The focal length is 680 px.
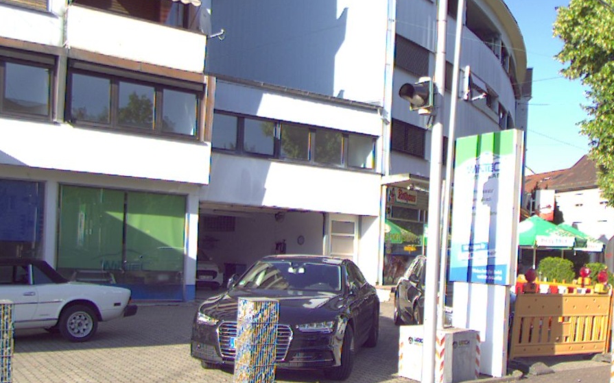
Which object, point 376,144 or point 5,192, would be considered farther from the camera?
point 376,144

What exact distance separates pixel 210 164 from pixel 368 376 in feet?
38.4

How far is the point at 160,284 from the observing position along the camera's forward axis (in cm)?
1773

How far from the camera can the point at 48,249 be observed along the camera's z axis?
1629cm

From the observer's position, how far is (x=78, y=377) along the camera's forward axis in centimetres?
723

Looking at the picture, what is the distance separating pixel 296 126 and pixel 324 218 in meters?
4.44

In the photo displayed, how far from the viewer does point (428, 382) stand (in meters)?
7.48

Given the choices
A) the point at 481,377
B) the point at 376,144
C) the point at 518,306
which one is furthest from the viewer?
the point at 376,144

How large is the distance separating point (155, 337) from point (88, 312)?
1102 mm

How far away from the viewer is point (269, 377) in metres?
7.68

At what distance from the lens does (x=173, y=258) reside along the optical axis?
18084 mm

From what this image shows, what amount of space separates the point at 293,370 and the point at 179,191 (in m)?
10.9

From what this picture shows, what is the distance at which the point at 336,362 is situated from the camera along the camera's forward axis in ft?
25.5

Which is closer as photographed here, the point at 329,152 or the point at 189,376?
the point at 189,376

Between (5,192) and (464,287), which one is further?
(5,192)

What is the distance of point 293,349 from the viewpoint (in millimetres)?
7322

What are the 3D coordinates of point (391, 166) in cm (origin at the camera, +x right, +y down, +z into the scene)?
(277, -75, 2232)

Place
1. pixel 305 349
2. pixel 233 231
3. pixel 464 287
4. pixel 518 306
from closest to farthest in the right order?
1. pixel 305 349
2. pixel 464 287
3. pixel 518 306
4. pixel 233 231

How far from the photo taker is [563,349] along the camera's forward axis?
1091 cm

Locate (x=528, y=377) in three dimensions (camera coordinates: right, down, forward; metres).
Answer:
(2.74, 2.20, 8.16)

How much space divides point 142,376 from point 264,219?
58.4ft

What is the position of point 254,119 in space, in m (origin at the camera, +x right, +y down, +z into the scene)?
(-1.78, -2.34, 23.62)

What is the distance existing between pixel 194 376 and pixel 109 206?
10528mm
